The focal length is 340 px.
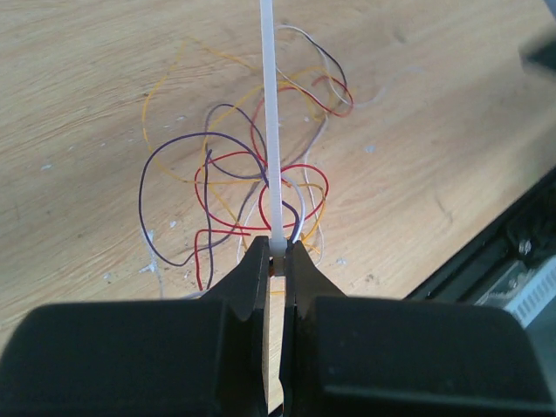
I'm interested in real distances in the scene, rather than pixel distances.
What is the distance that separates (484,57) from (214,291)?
0.57 m

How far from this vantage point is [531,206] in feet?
1.52

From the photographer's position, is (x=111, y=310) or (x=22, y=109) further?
(x=22, y=109)

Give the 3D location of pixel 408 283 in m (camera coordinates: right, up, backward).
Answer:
(0.154, -0.088, -0.401)

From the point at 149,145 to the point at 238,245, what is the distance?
0.443 feet

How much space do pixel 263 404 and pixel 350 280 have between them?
0.31 m

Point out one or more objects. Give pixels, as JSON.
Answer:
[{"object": "white zip tie", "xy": [271, 104]}]

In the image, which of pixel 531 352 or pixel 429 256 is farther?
pixel 429 256

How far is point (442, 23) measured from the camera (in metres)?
0.48

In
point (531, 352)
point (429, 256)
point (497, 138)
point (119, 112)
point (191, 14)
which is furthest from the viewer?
point (497, 138)

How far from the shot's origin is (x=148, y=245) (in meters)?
0.33

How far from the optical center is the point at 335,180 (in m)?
0.40

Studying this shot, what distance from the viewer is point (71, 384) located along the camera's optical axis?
1.17 inches

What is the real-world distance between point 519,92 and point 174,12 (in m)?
0.50

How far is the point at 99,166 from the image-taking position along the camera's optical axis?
12.82 inches

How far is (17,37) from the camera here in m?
0.32

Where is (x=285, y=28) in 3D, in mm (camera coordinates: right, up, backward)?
(9, 217, -410)

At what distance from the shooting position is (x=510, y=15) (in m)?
0.53
